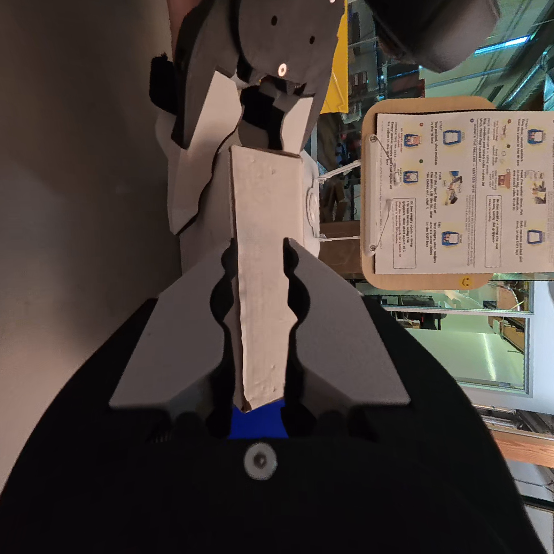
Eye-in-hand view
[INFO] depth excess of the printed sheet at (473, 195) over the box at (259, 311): 345 millimeters
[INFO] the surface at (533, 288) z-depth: 3387 millimeters
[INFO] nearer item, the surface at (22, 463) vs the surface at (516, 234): the surface at (22, 463)
